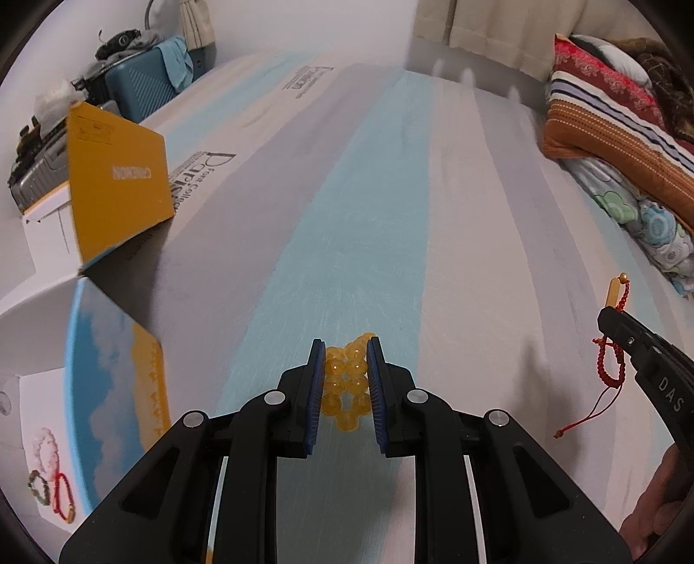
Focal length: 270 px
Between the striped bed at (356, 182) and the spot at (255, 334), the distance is 25.0 centimetres.
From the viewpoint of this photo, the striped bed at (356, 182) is 35.7 centimetres away.
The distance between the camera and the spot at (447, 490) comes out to 4.2 centimetres.
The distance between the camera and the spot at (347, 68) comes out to 67.6 centimetres.
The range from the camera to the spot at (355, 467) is 16.5 centimetres.
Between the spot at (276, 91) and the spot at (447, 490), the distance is 82.9 centimetres.
